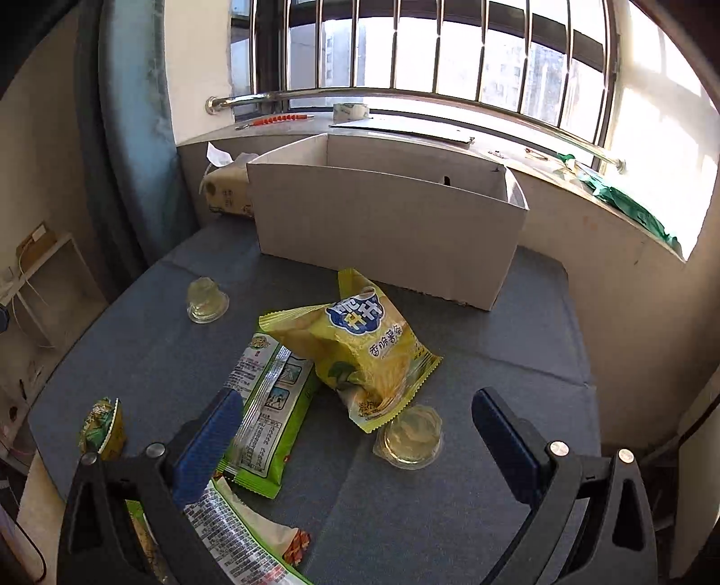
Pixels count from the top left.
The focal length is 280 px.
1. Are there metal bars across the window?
Yes, there are metal bars across the window.
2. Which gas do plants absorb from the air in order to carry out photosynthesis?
Plants absorb carbon dioxide for photosynthesis.
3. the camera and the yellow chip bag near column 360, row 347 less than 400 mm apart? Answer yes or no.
yes
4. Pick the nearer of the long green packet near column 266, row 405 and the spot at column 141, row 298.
the long green packet near column 266, row 405
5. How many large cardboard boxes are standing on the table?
There is one large cardboard box on the table.
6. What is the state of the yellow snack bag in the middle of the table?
Sealed and puffed up.
